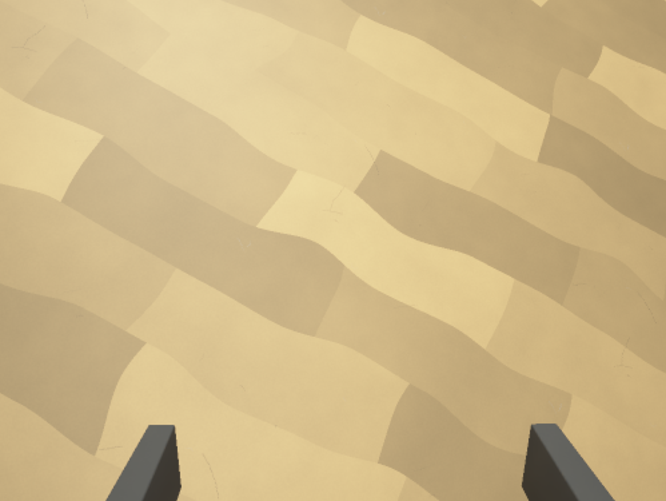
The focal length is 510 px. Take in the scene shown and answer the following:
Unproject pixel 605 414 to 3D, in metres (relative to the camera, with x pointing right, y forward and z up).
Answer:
(0.133, 0.252, -0.080)

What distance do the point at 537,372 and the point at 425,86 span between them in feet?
0.545

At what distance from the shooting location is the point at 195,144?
251 millimetres

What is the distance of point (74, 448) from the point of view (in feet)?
0.647

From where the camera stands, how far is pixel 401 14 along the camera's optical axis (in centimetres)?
31.0

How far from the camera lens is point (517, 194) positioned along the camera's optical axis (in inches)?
11.20

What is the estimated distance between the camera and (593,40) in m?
0.339

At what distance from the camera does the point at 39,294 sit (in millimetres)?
213

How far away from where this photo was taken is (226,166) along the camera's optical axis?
251 mm

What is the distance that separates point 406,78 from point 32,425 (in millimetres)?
249

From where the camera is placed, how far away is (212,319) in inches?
8.86

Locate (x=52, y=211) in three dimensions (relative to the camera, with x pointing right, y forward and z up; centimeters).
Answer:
(-12.4, 22.5, 1.7)

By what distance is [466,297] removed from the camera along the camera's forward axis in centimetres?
25.6

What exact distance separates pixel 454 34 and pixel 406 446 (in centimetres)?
23.8

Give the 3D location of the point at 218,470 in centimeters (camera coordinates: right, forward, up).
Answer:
(-4.6, 20.6, -8.9)

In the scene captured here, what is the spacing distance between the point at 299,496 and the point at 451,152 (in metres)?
0.189
